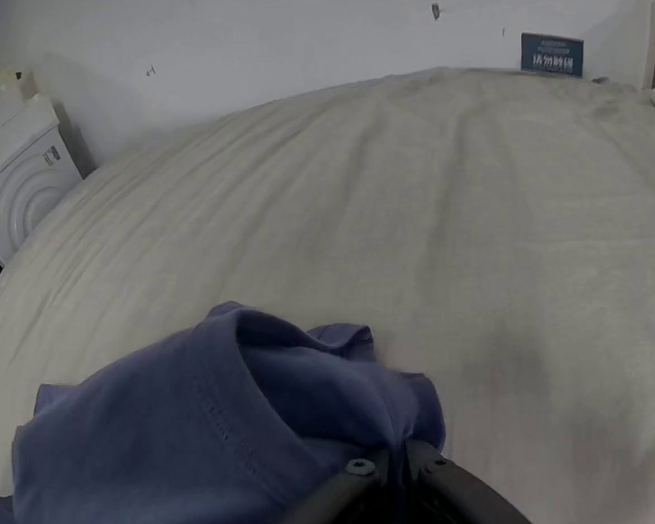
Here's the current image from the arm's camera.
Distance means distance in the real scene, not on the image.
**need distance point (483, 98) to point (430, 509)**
Straight line: 0.549 metres.

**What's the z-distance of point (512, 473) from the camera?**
I'd say 0.095 metres.

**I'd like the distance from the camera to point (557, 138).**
Looks like 0.280 metres.

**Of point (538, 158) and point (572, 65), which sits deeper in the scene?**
That would be point (572, 65).

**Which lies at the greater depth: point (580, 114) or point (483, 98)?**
Point (483, 98) is the farther one.

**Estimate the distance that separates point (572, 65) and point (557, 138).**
0.634 metres

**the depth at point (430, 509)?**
Around 0.060 metres.

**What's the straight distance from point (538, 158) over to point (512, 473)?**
Somewhere around 0.281 metres.

